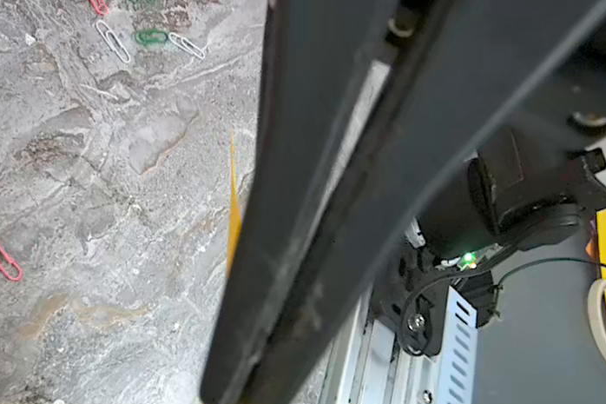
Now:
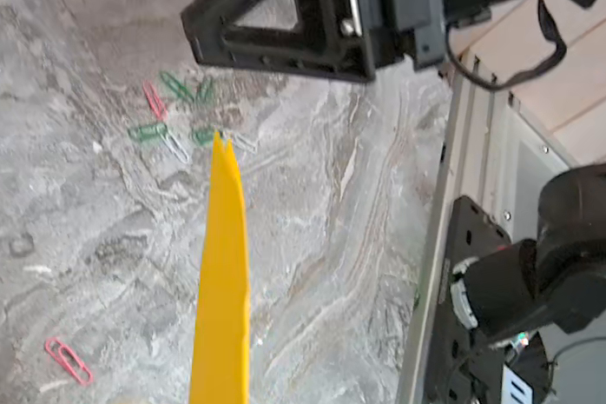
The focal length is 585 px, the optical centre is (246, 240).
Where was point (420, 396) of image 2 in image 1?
[366, 311]
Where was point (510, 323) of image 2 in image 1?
[457, 244]
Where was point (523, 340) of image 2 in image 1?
[470, 262]
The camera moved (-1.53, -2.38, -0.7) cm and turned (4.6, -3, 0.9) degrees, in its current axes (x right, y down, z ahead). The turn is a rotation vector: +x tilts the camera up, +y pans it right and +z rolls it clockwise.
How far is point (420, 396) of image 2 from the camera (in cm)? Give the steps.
Same point in image 1: (366, 311)
Lens distortion: small, but non-square pixels can throw off triangulation
Estimated depth ~ 40.2 cm
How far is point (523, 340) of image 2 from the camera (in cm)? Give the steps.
Same point in image 1: (470, 262)
Lens distortion: small, but non-square pixels can throw off triangulation
Estimated depth ~ 49.7 cm
